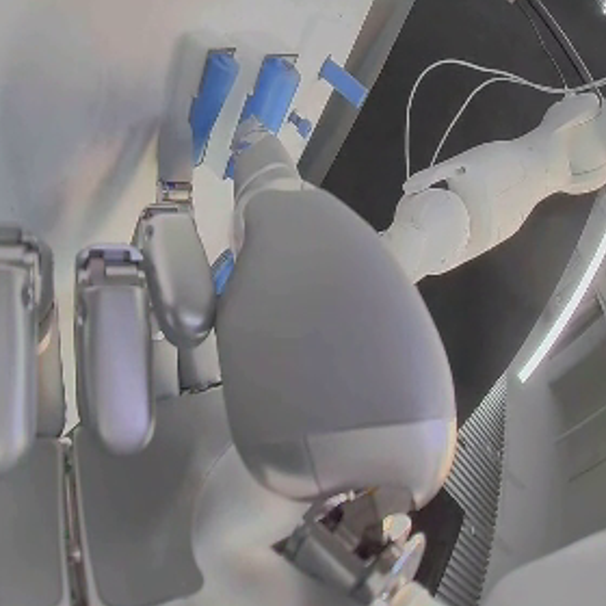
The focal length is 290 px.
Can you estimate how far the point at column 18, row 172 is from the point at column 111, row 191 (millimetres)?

Roughly 47mm in a straight line.

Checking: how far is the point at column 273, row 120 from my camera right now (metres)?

It's 0.142m away.

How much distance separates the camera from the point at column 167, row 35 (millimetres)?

It's about 77mm away.

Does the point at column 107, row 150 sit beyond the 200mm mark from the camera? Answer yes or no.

no

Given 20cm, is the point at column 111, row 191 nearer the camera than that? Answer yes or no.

yes

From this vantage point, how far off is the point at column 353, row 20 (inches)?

The depth is 9.4in.

